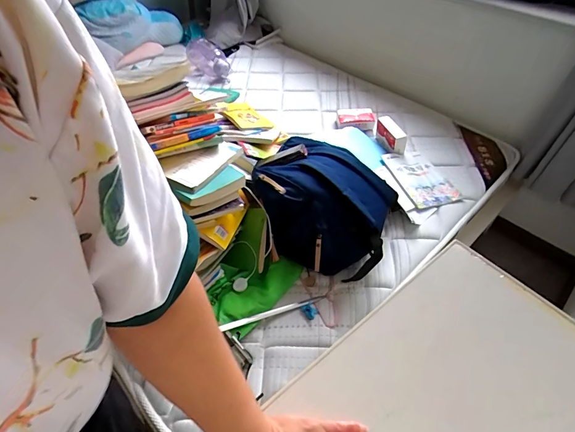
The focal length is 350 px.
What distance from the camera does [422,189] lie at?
1173 millimetres

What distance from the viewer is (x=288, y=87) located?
1.78 m

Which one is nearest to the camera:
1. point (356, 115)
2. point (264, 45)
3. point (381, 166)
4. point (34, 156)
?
point (34, 156)

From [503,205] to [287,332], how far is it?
45.65 inches

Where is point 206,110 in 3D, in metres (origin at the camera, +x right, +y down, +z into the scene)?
(-0.218, -0.285, 0.938)

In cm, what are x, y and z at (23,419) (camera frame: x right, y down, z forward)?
(-13.8, 10.6, 18.0)

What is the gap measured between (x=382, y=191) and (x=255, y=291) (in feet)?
1.56

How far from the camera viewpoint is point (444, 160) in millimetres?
1295

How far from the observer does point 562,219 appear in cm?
133.9

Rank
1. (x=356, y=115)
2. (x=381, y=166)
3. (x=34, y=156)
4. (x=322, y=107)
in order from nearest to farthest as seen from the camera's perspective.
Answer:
(x=34, y=156), (x=381, y=166), (x=356, y=115), (x=322, y=107)

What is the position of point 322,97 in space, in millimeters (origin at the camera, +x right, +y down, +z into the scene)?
(164, -550, 1603)

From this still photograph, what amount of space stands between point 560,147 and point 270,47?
1460mm

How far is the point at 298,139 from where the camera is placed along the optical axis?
3.544ft

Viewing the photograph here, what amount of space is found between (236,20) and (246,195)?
1340 millimetres

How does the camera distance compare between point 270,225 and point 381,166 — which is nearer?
point 270,225

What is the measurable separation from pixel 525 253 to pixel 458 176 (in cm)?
68.2

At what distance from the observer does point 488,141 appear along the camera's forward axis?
1417 millimetres

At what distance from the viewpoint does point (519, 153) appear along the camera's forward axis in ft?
4.37

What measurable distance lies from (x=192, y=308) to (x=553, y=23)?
135.0 centimetres

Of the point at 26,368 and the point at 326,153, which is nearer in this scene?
the point at 26,368

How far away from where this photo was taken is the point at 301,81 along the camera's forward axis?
1.72 meters

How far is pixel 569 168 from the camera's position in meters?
1.29

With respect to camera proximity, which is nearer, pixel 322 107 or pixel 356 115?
pixel 356 115
